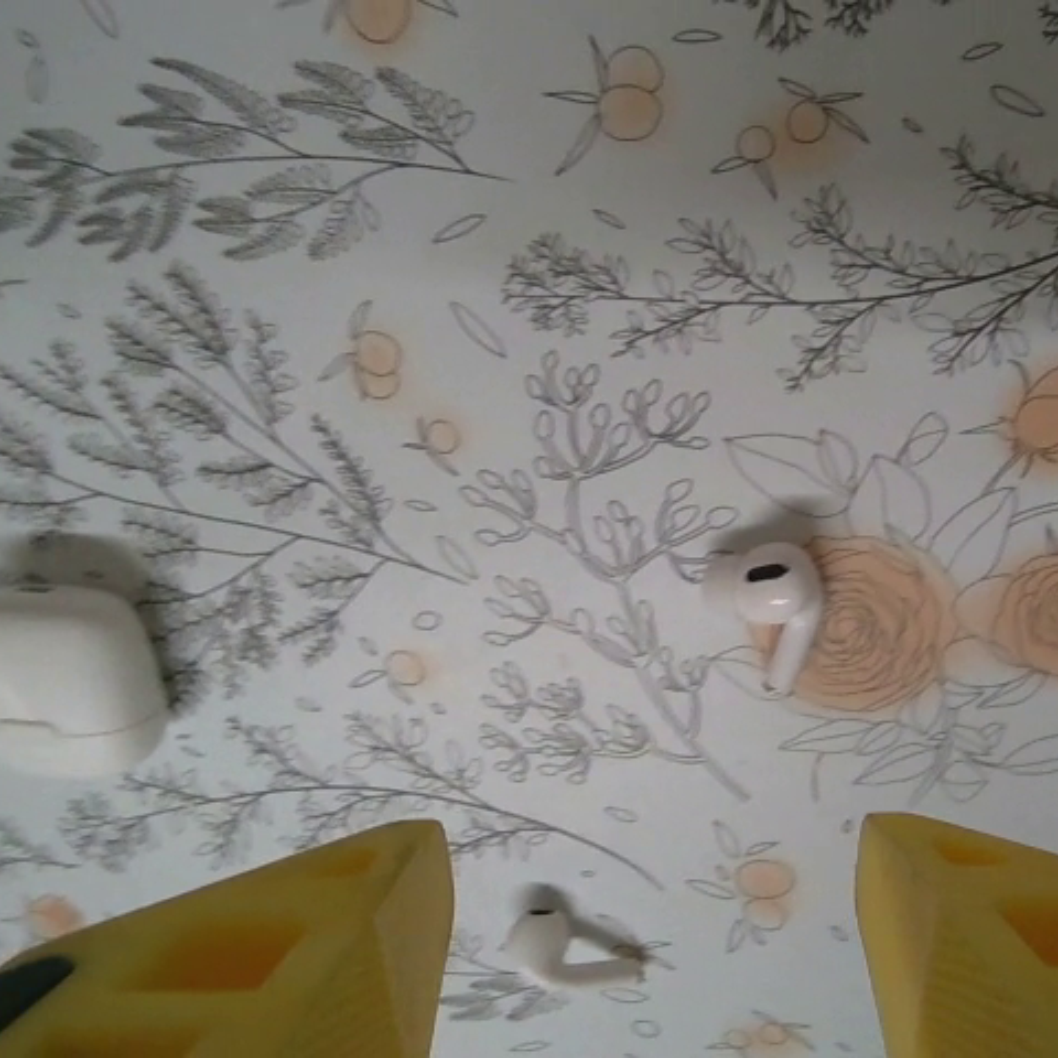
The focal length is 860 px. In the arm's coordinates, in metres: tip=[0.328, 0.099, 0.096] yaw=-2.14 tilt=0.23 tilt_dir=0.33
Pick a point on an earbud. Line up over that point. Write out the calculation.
Earbud: at (772, 585)
Spot straight below the gripper: (721, 591)
Offset right in the picture ≈ 0.010 m
Offset up in the picture ≈ 0.006 m
Picture right, in the arm's axes = (cos(yaw), sin(yaw)) = (cos(-2.14), sin(-2.14)) = (-0.539, -0.842)
Picture up, in the arm's axes = (-sin(yaw), cos(yaw)) = (0.842, -0.539)
Move = offset right · picture right + offset up · picture up = 0.010 · (-0.539, -0.842) + 0.006 · (0.842, -0.539) = (0.000, -0.012) m
Target = tip + move = (0.328, 0.099) + (0.000, -0.012) = (0.328, 0.087) m
Length of the move = √(0.000² + (-0.012)²) = 0.012 m
Already lined up (within 0.02 m)? 0.012 < 0.02, so yes
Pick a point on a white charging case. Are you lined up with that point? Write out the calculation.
White charging case: at (56, 666)
Spot straight below the gripper: (721, 591)
Offset right in the picture ≈ -0.143 m
Offset up in the picture ≈ -0.019 m
Picture right, in the arm's axes = (cos(yaw), sin(yaw)) = (cos(-2.14), sin(-2.14)) = (-0.539, -0.842)
Picture up, in the arm's axes = (-sin(yaw), cos(yaw)) = (0.842, -0.539)
Move = offset right · picture right + offset up · picture up = -0.143 · (-0.539, -0.842) + (-0.019) · (0.842, -0.539) = (0.061, 0.131) m
Target = tip + move = (0.328, 0.099) + (0.061, 0.131) = (0.389, 0.230) m
Length of the move = √(0.061² + 0.131²) = 0.145 m
Lined up (within 0.02 m)? 0.145 ≥ 0.02, so no
